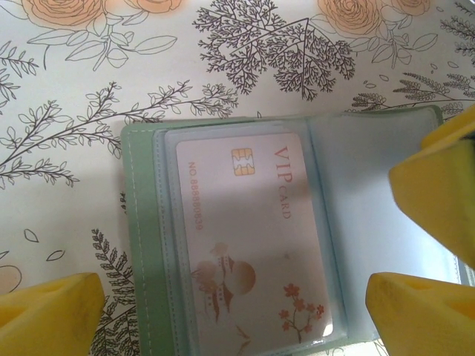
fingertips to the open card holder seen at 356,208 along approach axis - 4 centimeters
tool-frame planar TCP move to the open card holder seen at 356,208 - Right by 5 centimeters; up by 0 centimeters
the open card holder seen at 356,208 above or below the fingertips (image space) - Above
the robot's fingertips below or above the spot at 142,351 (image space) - Above
